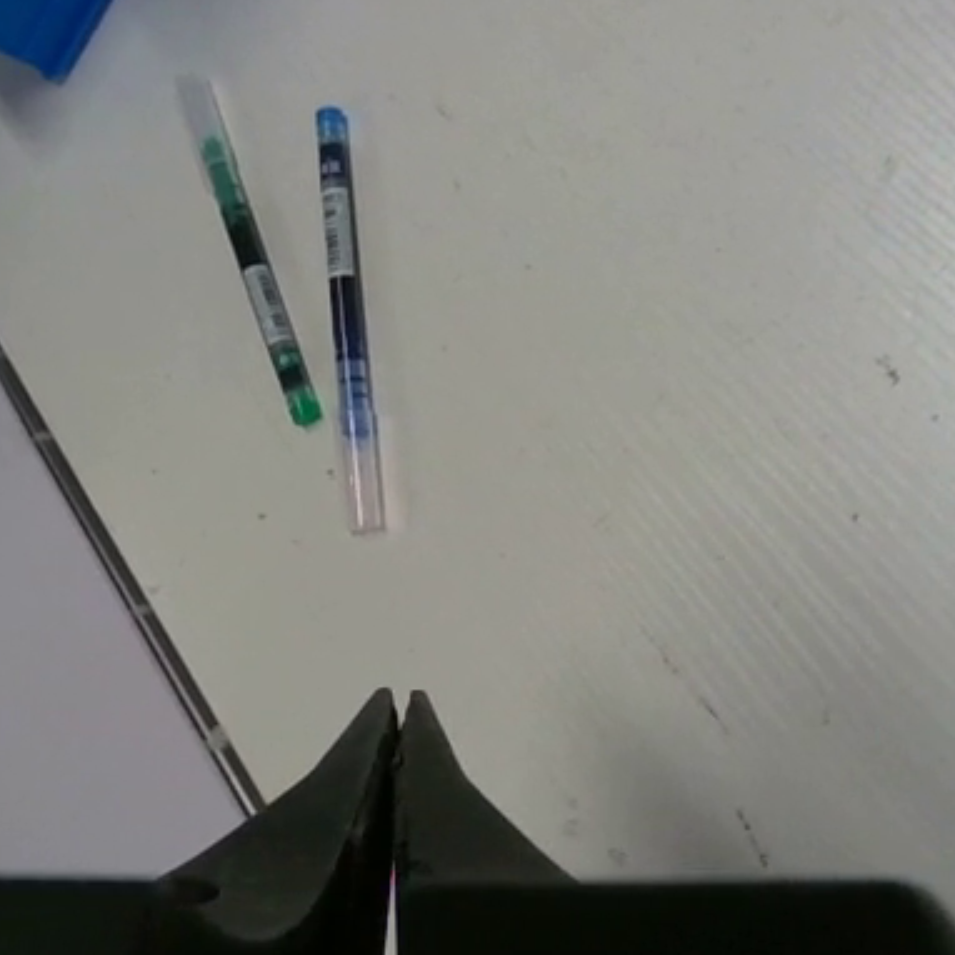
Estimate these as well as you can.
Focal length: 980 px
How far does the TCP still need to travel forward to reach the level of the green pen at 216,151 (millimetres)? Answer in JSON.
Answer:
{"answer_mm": 269}
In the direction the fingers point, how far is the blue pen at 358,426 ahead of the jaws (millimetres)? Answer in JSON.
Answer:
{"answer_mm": 167}
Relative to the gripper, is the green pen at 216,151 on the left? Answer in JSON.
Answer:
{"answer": true}
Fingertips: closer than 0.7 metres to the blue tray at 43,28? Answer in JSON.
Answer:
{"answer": true}
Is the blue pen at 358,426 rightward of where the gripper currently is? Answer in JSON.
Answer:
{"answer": false}
